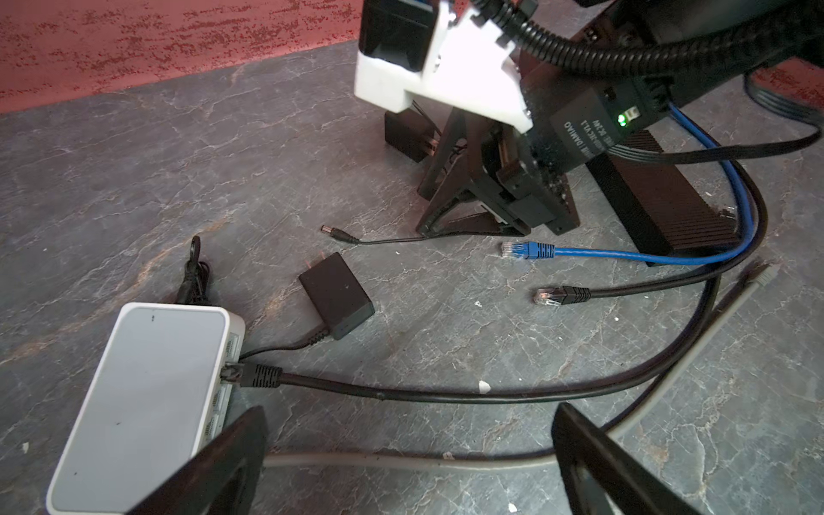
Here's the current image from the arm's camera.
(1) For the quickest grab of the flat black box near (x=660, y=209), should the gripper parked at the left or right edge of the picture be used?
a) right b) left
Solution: a
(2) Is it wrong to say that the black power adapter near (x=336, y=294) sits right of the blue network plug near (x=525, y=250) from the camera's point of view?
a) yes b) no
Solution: a
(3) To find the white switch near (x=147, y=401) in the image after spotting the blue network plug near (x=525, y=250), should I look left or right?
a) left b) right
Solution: a
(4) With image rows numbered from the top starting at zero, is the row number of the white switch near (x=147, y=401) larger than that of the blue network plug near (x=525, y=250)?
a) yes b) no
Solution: a
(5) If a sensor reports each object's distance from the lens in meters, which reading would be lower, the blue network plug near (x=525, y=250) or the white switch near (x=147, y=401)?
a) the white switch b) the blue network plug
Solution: a
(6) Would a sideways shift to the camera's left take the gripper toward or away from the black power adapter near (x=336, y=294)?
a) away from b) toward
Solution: b
